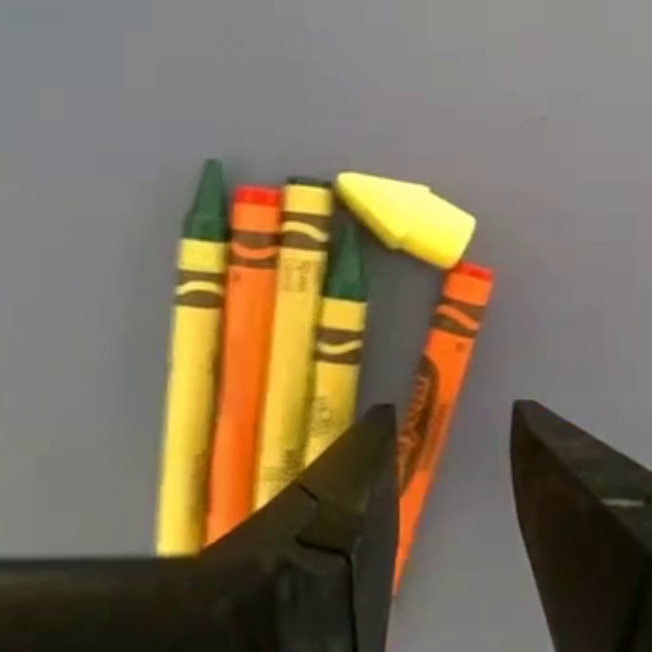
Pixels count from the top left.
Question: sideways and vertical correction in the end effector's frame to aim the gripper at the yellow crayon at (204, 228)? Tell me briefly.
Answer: The gripper should go 44mm left and 35mm up.

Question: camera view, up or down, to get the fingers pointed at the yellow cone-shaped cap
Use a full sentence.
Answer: As shown by the wrist cam, the gripper reaches the yellow cone-shaped cap in aim by moving up.

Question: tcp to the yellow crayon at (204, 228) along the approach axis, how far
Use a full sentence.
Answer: In the pointing direction, the distance still to close between the jaws and the yellow crayon at (204, 228) is 13mm.

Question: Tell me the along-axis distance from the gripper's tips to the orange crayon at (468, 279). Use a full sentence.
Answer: The approach depth from the fingertips to the orange crayon at (468, 279) is about 16mm.

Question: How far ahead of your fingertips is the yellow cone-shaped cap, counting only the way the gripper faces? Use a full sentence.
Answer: Ignoring sideways offset, the yellow cone-shaped cap is ahead of the fingertips along the approach axis by 14mm.

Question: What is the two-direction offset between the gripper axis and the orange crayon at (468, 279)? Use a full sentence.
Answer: The planar move that aligns the end effector with the orange crayon at (468, 279) is 3mm right and 25mm up.

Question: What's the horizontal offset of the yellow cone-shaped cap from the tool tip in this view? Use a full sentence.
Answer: Centering the tool tip on the yellow cone-shaped cap calls for a sideways translation of 6mm left.

